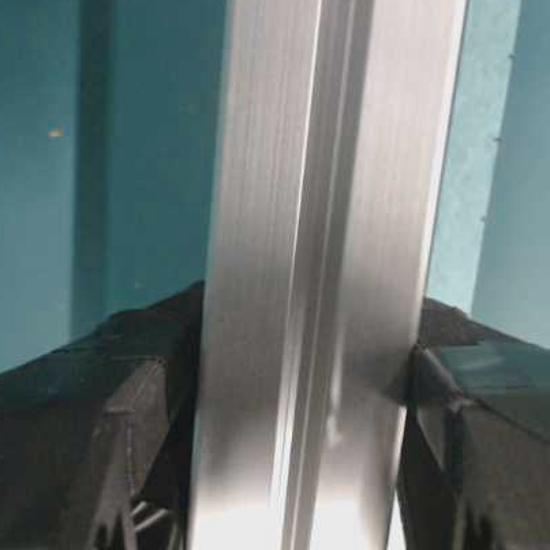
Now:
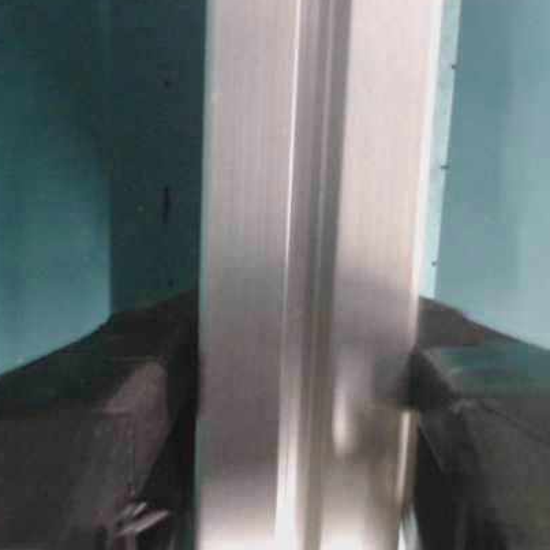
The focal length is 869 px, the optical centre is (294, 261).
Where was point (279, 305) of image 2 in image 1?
moved
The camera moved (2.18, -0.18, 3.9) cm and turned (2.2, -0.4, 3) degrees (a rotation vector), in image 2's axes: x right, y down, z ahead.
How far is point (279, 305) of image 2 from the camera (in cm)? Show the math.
Match in image 1: it moved, so can't triangulate
Estimated depth ~ 11.6 cm
